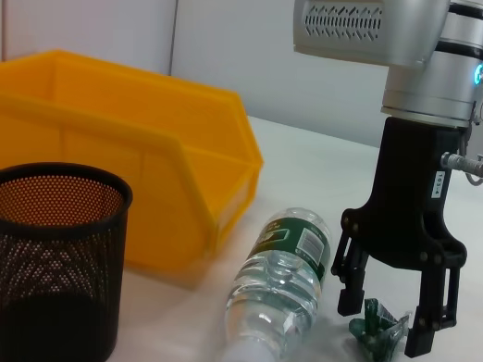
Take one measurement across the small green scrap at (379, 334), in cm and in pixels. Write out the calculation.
Physical size ≈ 3.4 cm
Opposite edges: (352, 320), (396, 344)
Size in pixels = √((396 − 352)² + (344 − 320)²) = 50 px
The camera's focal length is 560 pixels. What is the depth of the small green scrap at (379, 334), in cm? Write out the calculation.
Distance = focal length × physical size / size in pixels = 560 × 3.4 / 50 = 38.1 cm
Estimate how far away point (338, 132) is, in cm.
86.3
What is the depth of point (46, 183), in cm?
35.1
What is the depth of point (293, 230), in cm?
41.7
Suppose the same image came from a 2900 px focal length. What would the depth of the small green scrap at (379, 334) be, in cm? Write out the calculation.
Distance = focal length × physical size / size in pixels = 2900 × 3.4 / 50 = 197.2 cm
